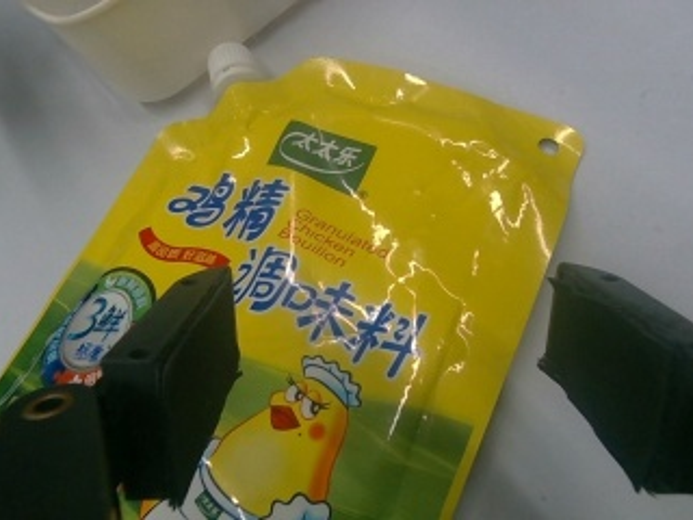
Is the pouch @ (349,248) located more distant from the camera compared to point (475,401)? Return JSON. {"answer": true}
quick q: the tray @ (154,33) under 30 centimeters from the cam? Return JSON. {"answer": true}
Can you tell me whether point (382,384) or point (351,120) is closer to the camera? Return JSON. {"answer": "point (382,384)"}
quick q: point (328,410) under 24 centimeters from the cam? Return JSON. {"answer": true}
camera to point (471,146) distance pls
(in centimeters) Return JSON. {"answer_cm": 14.9}
How far away does point (397,421) sit from the point where this was shot, in centimeters? Return JSON. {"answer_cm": 11.9}
Quick one: depth of point (315,170), in centimeters? Return JSON. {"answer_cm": 15.3}
What's the spatial distance between the pouch @ (349,248) and the tray @ (154,33), in centimeters? Return JSON. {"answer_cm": 11.6}
